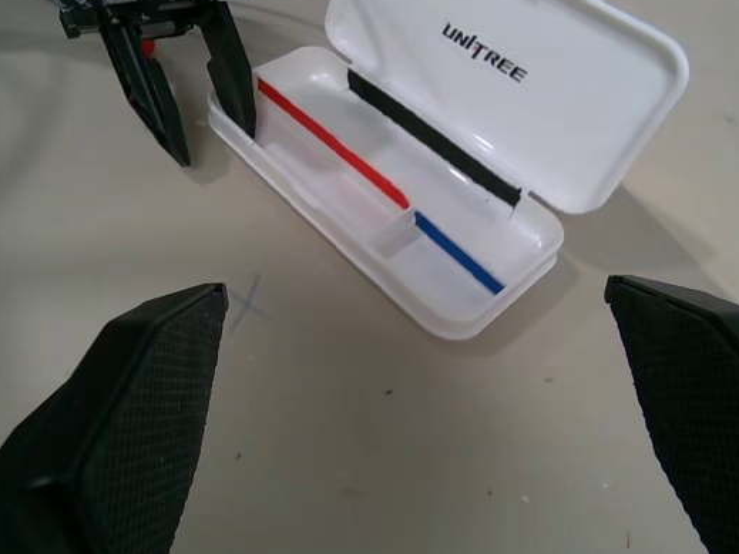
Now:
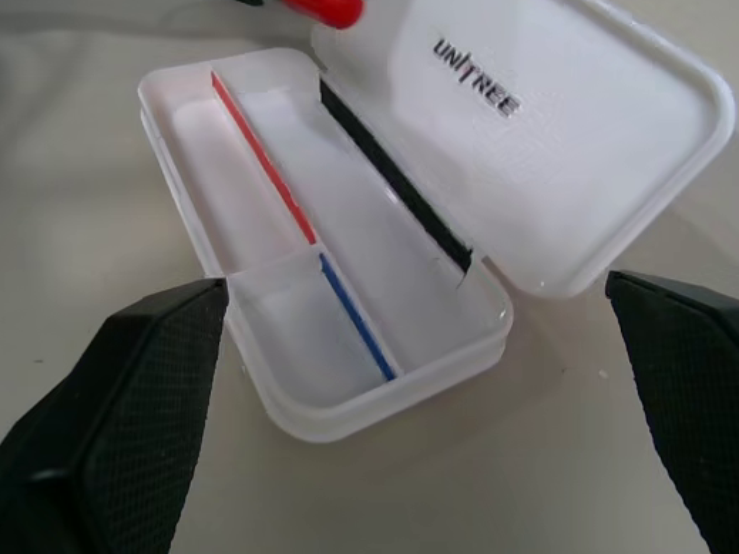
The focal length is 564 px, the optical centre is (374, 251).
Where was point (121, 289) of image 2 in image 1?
hidden
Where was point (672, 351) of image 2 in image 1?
on the gripper
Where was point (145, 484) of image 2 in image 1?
on the gripper
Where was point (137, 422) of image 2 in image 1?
on the gripper
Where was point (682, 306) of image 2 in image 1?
on the gripper
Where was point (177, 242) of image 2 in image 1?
hidden
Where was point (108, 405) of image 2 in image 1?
on the gripper
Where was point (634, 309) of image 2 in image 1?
on the gripper
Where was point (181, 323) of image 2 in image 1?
on the gripper
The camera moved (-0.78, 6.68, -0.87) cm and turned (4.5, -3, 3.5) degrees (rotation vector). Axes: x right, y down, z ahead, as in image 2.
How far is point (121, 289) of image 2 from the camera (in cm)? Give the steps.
In image 1: hidden, so can't triangulate
Depth by eye ≈ 20.6 cm
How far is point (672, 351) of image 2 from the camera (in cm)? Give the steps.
In image 1: it moves with the camera, so can't triangulate
Depth by eye ≈ 8.1 cm
